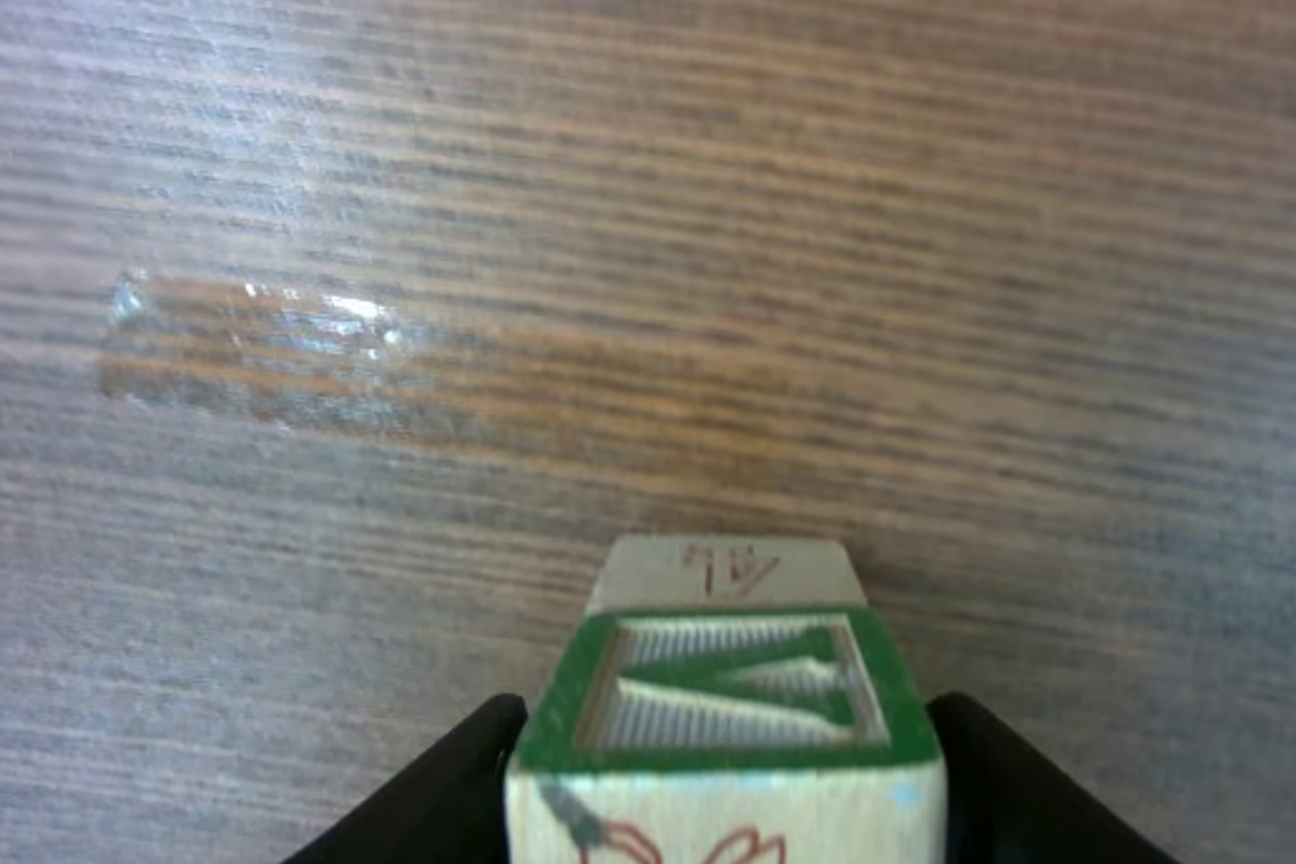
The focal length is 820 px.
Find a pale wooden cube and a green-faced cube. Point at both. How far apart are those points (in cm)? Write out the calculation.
Pale wooden cube: pixel (671, 571), depth ≈ 9.9 cm
Green-faced cube: pixel (727, 764), depth ≈ 6.5 cm
Gap in the image plane ≈ 1.2 cm
Depth gap = 9.9 - 6.5 = 3.4 cm
Total distance = sqrt(gap in the image plane^2 + depth gap^2) = sqrt(1.2^2 + 3.4^2) = 3.6 cm
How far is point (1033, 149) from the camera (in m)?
0.104
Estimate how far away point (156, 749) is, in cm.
12.0
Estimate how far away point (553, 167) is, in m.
0.105
